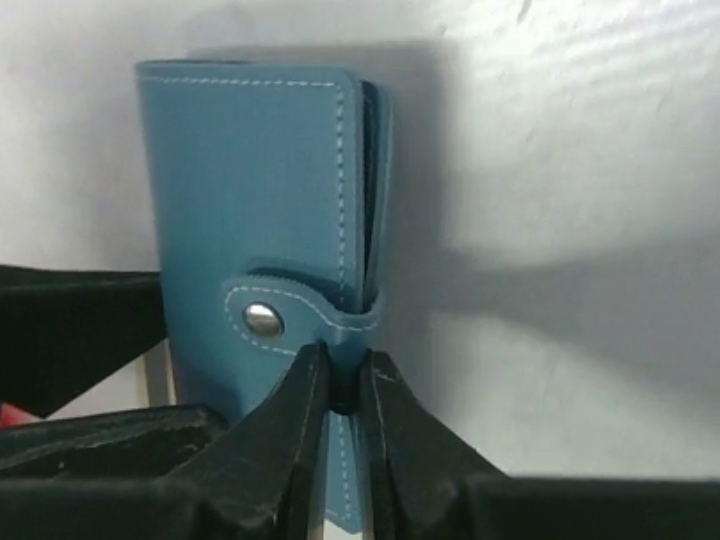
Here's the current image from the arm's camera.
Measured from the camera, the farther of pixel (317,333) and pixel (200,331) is pixel (200,331).
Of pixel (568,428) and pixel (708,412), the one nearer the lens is pixel (708,412).
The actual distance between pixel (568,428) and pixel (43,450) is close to 0.116 metres.
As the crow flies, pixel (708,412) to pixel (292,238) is 0.089 metres.
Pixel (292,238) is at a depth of 0.146 metres.
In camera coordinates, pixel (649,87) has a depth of 0.118 metres.
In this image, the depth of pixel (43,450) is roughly 0.155 metres.
